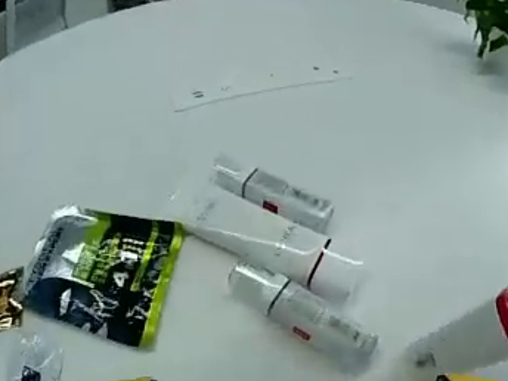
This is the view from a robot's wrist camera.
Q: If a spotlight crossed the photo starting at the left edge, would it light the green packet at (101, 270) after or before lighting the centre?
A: Before
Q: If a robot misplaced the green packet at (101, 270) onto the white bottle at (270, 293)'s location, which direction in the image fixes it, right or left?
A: Left
